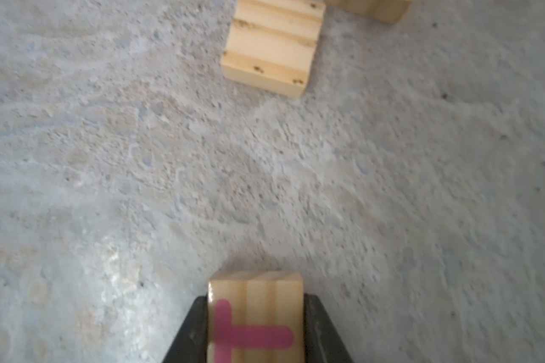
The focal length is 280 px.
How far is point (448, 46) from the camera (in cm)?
11.2
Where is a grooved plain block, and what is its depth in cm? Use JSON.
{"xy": [269, 52], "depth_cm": 9.7}
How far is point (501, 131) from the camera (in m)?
0.108
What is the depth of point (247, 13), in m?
0.098
